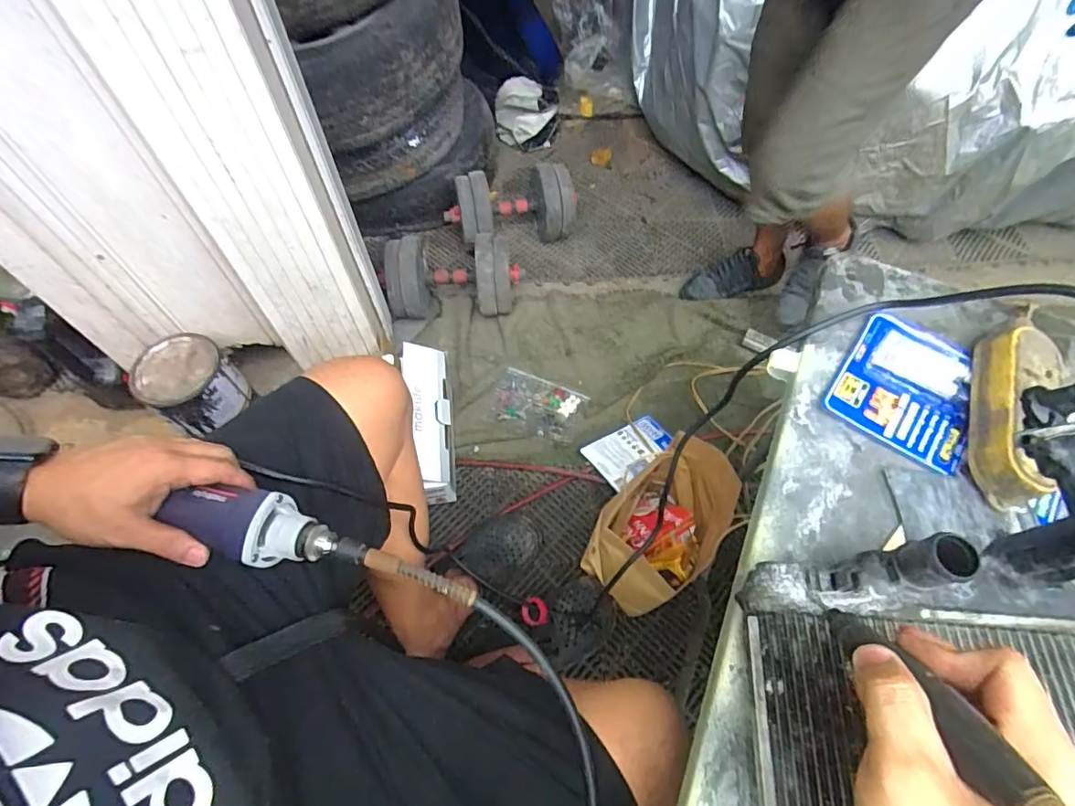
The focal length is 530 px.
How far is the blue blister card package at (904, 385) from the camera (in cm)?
47.8
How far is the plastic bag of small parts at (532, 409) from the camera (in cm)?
117.5
